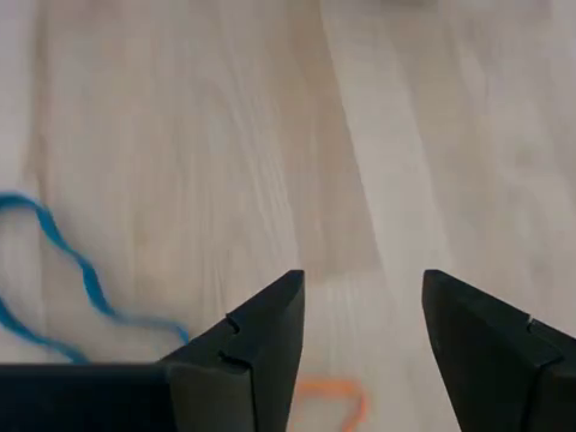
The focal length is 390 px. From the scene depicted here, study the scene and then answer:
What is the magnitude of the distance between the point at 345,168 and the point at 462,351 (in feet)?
0.589

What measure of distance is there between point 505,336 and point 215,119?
0.745ft

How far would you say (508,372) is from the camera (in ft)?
0.203

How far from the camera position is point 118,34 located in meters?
0.276

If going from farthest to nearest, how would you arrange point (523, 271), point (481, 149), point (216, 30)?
point (216, 30) → point (481, 149) → point (523, 271)

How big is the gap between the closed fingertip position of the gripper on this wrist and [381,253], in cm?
12.8

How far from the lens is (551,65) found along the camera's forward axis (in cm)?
27.6

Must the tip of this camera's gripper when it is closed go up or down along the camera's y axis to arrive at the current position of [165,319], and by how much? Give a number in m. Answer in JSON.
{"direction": "down", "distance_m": 0.038}

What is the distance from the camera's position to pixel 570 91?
0.269 meters

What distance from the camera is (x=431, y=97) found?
265 mm

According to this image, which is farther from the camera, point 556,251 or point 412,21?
point 412,21

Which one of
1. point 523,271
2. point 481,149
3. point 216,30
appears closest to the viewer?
point 523,271

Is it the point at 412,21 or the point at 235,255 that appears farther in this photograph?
the point at 412,21

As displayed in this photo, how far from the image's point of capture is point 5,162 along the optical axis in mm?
246

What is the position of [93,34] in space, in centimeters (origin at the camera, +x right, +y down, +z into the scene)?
(-13.1, -12.3, 27.5)

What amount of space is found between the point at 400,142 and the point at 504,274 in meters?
0.107

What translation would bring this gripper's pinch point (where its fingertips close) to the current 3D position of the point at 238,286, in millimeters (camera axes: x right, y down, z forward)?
(-49, 21, 117)

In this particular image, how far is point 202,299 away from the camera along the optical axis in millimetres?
222

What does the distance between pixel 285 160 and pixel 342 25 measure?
117 mm

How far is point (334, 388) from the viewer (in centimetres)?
20.8

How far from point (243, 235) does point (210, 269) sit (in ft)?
0.088

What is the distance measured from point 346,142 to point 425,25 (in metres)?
0.120

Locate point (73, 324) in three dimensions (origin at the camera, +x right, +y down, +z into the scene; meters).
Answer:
(-0.114, 0.058, 0.218)

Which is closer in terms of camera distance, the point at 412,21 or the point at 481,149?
the point at 481,149

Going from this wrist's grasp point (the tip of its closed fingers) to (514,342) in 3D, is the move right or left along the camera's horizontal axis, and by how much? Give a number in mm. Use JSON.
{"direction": "right", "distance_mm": 17}

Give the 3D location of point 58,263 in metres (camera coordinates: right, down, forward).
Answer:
(-0.128, 0.027, 0.228)

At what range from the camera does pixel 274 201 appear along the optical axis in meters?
0.240
